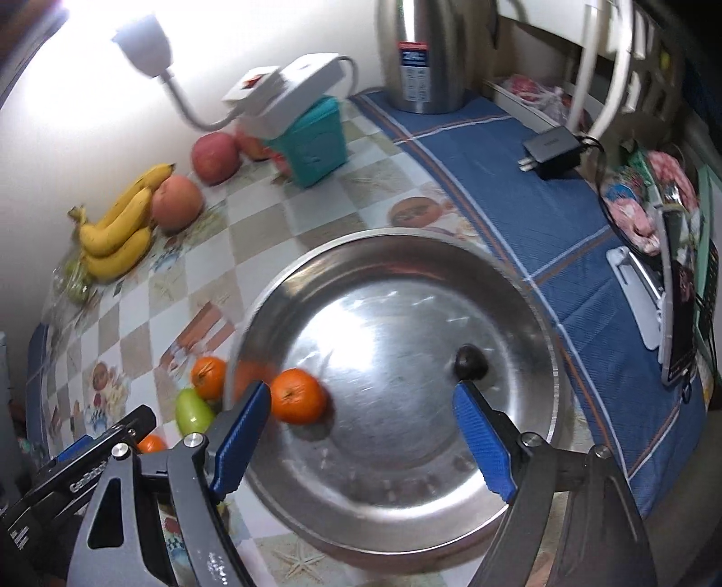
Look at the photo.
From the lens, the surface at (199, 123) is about 14.6 cm away.
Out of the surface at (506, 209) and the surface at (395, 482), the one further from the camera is the surface at (506, 209).
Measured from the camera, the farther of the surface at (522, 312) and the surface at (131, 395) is the surface at (131, 395).
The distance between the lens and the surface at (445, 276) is 20.5 cm.
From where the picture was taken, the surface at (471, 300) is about 19.9 cm away.
